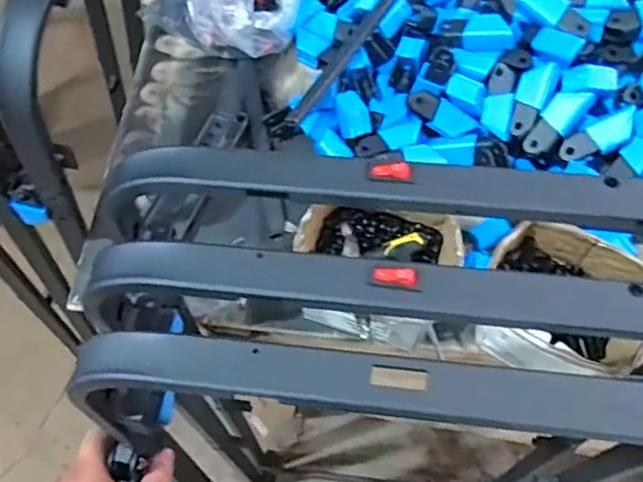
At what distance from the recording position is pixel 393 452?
4.360ft

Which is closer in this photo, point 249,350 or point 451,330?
point 249,350

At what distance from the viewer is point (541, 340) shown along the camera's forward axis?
58.8cm

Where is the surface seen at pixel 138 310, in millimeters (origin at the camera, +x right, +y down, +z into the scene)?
(-138, 52, 466)

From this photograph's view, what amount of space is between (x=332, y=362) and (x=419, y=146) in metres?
0.419

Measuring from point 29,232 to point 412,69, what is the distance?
1.582ft

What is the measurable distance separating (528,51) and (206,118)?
1.298 feet

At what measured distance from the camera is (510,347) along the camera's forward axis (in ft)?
1.967

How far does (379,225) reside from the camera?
693 mm

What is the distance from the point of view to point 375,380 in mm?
333

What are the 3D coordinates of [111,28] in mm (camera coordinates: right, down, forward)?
(-375, -381, 1086)

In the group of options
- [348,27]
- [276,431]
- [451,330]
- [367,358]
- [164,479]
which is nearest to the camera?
[367,358]

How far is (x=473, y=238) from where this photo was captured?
2.298 ft

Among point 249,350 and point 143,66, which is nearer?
point 249,350

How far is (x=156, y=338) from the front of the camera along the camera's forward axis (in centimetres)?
35.0

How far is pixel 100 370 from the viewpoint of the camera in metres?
0.351

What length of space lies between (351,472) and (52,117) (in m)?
1.297

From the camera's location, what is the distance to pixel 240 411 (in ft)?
3.064

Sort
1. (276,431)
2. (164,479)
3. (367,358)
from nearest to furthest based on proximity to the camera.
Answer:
(367,358)
(164,479)
(276,431)

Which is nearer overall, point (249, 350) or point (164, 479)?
point (249, 350)

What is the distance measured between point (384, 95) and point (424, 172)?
389 mm

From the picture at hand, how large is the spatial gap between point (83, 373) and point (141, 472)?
0.558 feet

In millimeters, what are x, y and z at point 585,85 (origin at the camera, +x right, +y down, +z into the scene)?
(290, -172, 676)
